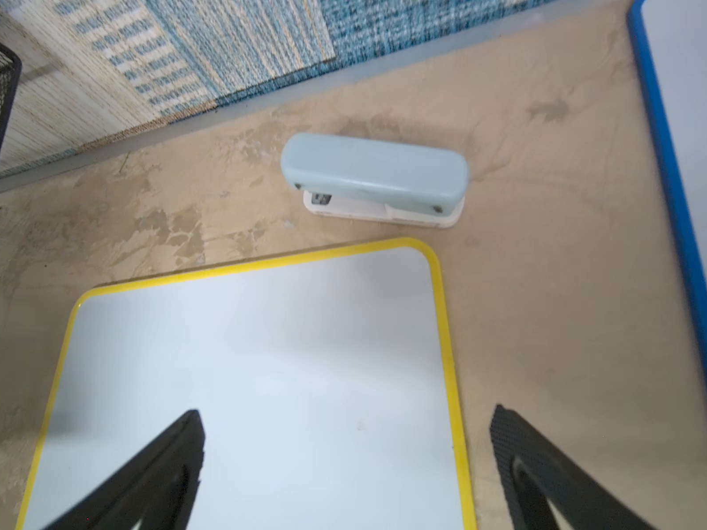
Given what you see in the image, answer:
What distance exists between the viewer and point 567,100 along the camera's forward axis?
18.8cm

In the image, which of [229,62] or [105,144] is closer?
[229,62]

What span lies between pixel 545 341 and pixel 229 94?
33.2cm

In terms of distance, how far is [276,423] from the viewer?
7.00 inches

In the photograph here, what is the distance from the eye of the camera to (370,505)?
6.01 inches

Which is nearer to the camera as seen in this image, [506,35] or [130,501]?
[130,501]

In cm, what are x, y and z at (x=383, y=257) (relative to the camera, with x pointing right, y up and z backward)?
(1.9, 0.5, -19.0)

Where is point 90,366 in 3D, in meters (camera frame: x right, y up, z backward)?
(-0.208, -0.075, -0.233)

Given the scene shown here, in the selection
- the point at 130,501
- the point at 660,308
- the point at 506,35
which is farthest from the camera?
the point at 506,35

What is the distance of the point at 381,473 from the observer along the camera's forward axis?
15.6 centimetres

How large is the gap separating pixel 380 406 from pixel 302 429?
0.048 m

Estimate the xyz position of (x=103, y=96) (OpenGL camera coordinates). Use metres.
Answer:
(-0.253, 0.159, -0.296)

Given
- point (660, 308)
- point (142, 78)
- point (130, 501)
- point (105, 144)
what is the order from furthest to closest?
point (105, 144)
point (142, 78)
point (660, 308)
point (130, 501)

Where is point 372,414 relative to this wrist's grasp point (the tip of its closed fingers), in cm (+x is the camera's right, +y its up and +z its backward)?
(1.1, -2.7, -6.9)

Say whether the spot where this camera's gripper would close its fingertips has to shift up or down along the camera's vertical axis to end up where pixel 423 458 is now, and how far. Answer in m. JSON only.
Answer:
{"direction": "down", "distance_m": 0.042}

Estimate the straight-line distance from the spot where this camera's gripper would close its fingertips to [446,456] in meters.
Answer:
0.082

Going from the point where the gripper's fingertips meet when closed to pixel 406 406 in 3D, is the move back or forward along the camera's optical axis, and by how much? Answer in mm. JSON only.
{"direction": "forward", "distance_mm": 66}

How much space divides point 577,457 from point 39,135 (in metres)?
0.550

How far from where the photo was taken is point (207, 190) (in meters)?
0.254

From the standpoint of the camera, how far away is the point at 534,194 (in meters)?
0.177

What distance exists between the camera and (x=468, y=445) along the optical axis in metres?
0.150

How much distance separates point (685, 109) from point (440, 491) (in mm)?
231

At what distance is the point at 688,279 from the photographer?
14.3 cm

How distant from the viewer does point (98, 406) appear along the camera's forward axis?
0.718 ft

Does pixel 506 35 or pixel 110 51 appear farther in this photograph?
pixel 110 51

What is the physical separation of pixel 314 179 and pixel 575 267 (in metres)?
0.148

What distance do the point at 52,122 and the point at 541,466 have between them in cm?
48.9
